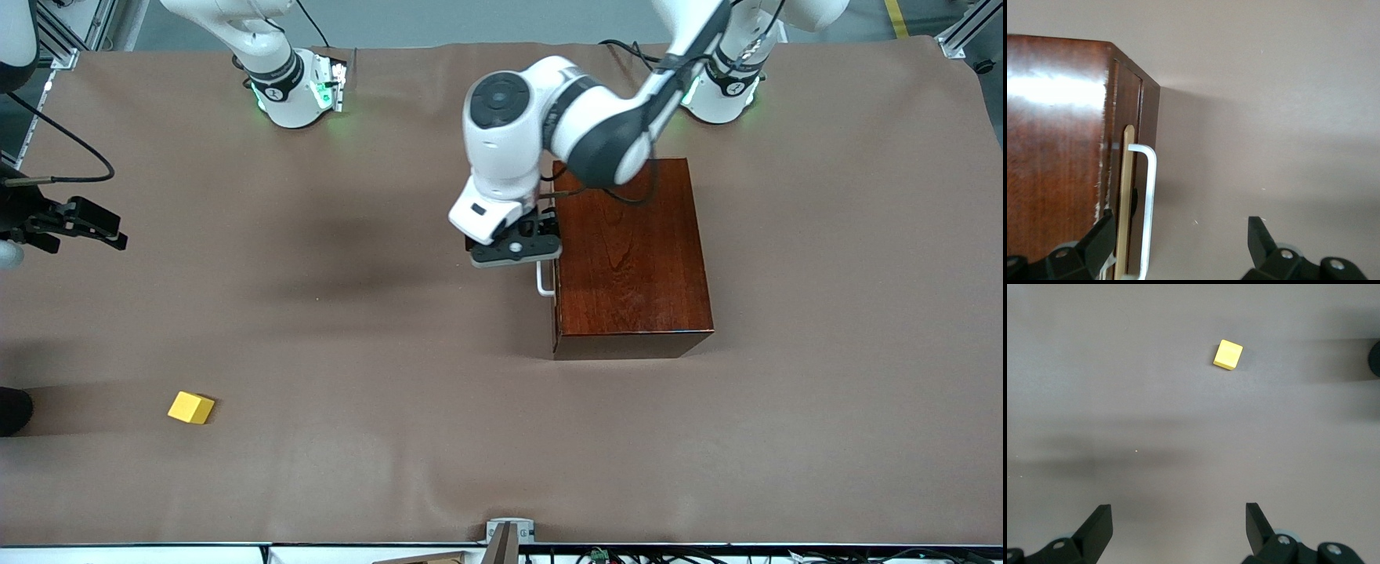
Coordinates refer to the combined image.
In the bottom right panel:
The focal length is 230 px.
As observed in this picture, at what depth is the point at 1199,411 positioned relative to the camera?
1.876ft

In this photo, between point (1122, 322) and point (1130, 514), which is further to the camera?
point (1130, 514)

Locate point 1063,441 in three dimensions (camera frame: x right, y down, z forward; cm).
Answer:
(-33.8, 4.6, 58.9)

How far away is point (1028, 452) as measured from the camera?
0.59m

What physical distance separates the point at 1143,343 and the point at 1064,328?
19.8 cm

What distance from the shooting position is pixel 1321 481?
1.920 ft

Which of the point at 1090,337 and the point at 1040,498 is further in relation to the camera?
the point at 1040,498

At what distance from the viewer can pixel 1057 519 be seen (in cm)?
61.5

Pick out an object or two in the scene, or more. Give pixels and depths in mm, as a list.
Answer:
- yellow block (1227, 354): 508 mm

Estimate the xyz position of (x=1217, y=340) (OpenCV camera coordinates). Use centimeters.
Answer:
(5.7, -20.3, 55.2)

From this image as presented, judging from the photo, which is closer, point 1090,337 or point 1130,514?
point 1090,337

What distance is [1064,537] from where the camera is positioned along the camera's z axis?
0.11 metres

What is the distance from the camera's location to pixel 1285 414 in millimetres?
568

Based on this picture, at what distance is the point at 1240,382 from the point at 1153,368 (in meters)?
0.22

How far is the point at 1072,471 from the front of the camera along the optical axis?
59.8 cm

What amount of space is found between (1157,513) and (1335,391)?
0.55 m

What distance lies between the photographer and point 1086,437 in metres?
0.59

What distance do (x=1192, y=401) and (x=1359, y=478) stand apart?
0.47 meters
